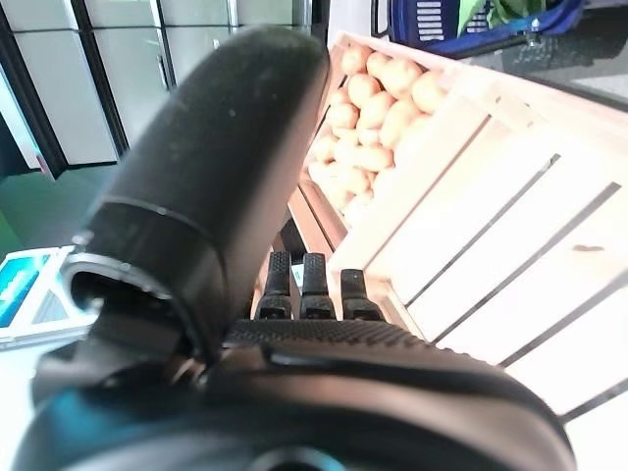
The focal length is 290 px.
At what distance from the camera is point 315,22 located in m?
1.419
